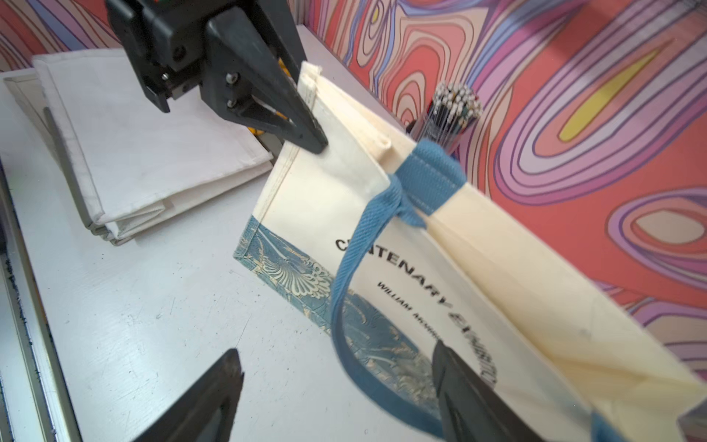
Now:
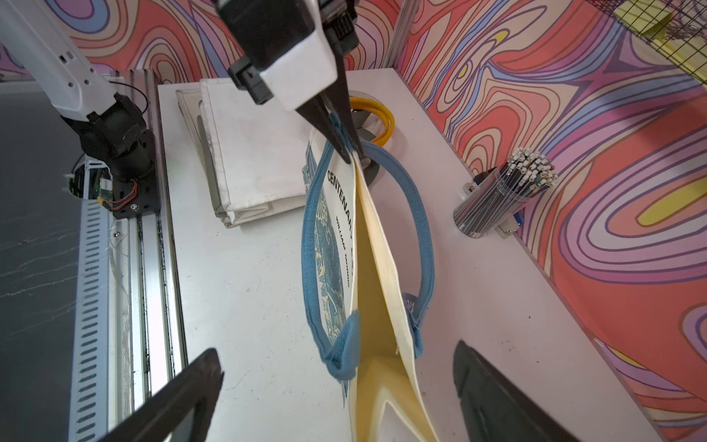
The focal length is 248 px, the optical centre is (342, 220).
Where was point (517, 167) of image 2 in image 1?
[442, 102]
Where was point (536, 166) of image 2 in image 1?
[461, 98]
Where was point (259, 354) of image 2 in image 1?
hidden
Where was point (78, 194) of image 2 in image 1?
out of view
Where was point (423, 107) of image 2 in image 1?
[344, 64]
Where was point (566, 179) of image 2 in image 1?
[492, 110]
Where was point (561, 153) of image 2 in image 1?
[484, 83]
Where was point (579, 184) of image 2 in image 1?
[504, 113]
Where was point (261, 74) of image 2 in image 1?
moved
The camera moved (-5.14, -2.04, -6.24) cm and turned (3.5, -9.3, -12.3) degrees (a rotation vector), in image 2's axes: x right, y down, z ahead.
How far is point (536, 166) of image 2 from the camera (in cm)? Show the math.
Same point in image 1: (461, 98)
Lens distortion: small, but non-square pixels can throw off triangulation
Estimated depth ≈ 42.5 cm
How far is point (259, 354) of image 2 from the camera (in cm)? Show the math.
Same point in image 1: hidden, so can't triangulate
Estimated depth ≈ 38.5 cm
